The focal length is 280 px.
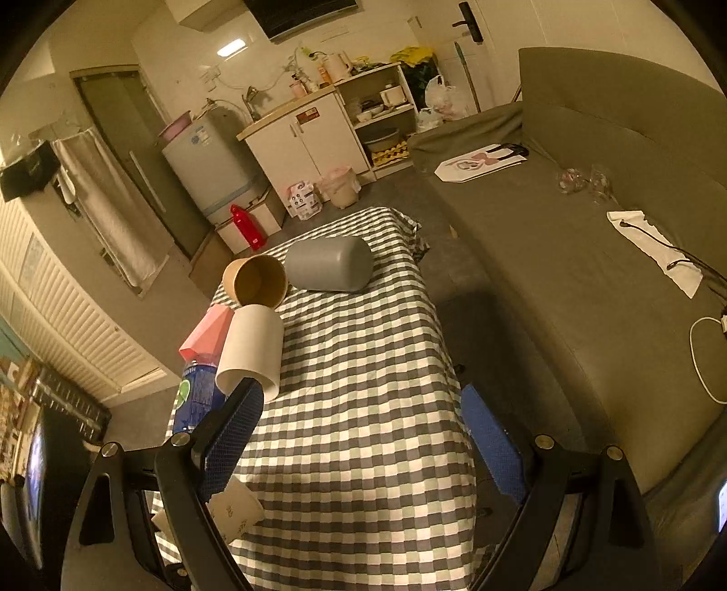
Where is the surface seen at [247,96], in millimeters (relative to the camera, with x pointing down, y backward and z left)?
(-1615, -1586, 895)

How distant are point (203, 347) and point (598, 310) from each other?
66.4 centimetres

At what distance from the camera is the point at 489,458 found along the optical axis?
0.262 ft

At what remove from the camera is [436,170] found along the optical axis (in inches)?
38.31

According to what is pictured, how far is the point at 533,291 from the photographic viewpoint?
491mm

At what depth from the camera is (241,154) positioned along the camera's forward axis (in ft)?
5.559

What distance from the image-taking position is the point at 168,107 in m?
1.515

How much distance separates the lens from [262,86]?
5.333 ft

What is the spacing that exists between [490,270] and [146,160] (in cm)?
212.8

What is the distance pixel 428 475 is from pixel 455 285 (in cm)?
91.4

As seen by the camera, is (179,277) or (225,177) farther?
(225,177)

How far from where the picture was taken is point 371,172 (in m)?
1.898

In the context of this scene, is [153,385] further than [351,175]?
No

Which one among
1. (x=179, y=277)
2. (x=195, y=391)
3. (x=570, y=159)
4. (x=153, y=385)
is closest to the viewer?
(x=195, y=391)

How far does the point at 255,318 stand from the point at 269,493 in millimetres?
192

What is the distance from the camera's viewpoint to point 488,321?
858 mm

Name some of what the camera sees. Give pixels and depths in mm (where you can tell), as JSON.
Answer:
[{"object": "paper cup", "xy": [235, 512]}, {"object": "sofa", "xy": [591, 282], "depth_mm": 430}]

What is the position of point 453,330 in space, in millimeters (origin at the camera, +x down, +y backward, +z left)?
(84, -899, -298)
